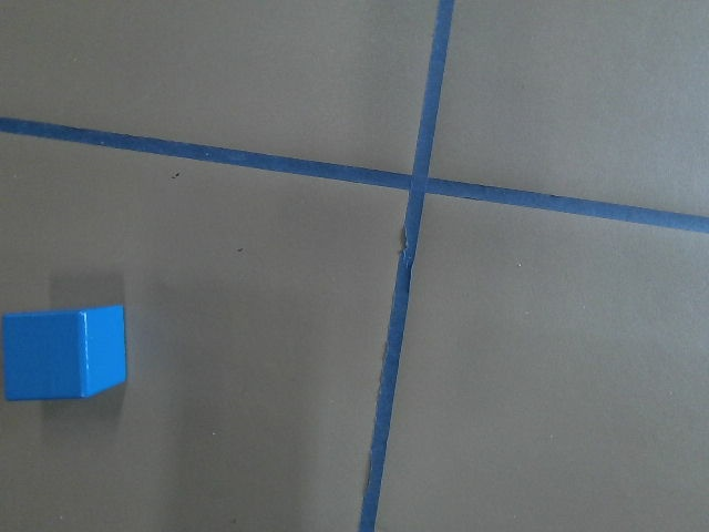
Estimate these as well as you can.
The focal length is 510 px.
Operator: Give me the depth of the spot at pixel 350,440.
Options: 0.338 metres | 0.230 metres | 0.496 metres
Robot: 0.338 metres
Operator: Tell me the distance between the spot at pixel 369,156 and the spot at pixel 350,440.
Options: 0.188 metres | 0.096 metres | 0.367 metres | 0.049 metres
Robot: 0.188 metres
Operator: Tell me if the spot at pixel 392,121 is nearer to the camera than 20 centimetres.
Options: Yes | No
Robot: No
